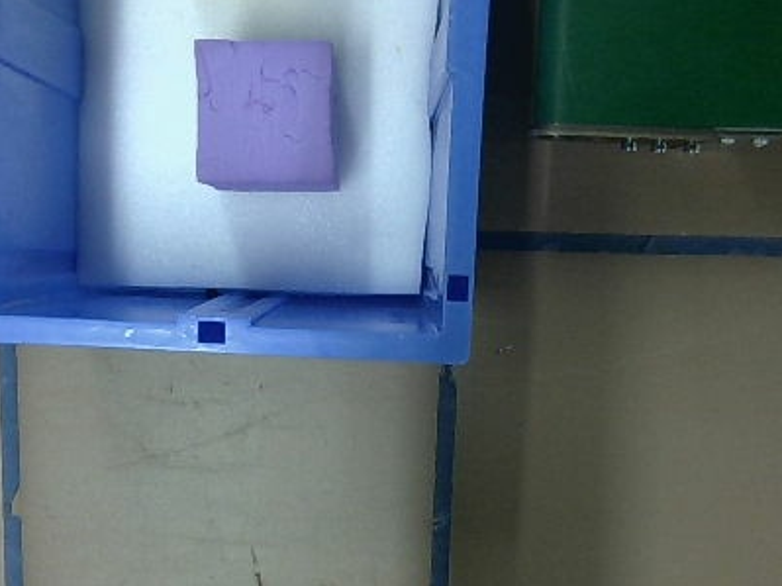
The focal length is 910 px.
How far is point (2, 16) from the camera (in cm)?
35.3
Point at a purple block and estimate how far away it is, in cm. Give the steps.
Location: (267, 112)
Opposite edges: (265, 40), (265, 191)
Size in pixels = 191 - 40 = 151 px
Actual size ≈ 6.2 cm
Distance = focal length · actual size / size in pixels = 910 · 6.2 / 151 = 37.4 cm
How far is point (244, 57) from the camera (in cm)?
37.8
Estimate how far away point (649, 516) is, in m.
0.51
